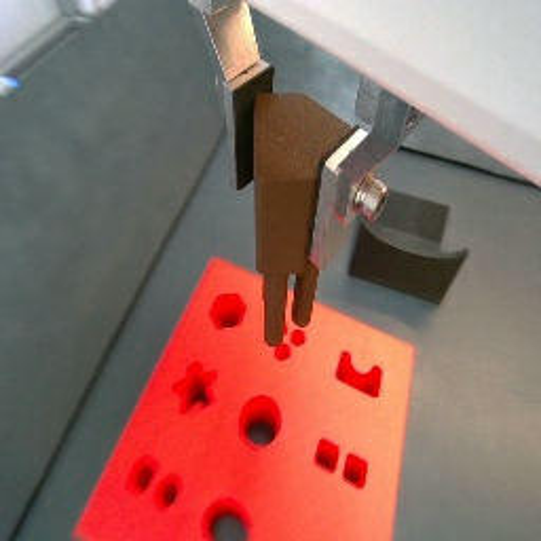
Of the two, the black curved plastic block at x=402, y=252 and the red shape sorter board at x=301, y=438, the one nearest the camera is the red shape sorter board.
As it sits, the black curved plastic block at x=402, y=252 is 0.063 metres tall.
